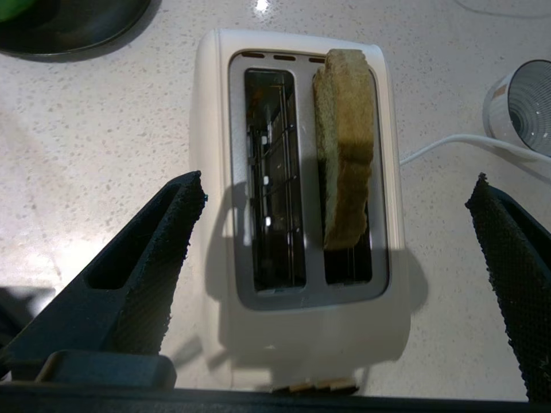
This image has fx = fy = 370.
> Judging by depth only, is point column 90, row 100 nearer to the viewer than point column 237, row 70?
no
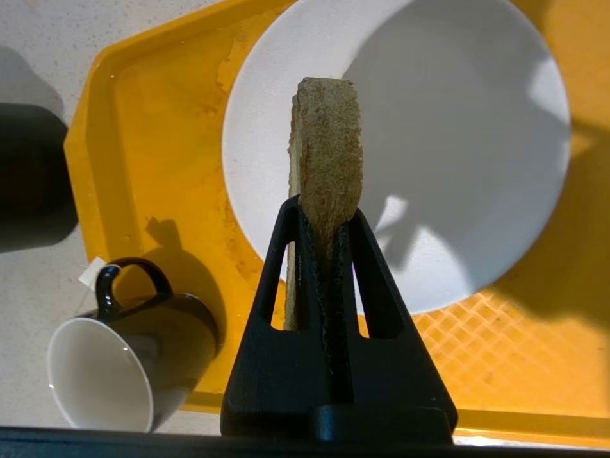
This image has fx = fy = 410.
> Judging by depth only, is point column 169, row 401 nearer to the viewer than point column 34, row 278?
yes
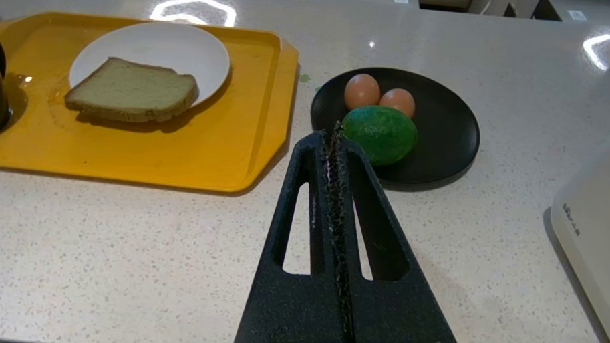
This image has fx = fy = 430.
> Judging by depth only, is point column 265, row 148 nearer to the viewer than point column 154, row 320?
no
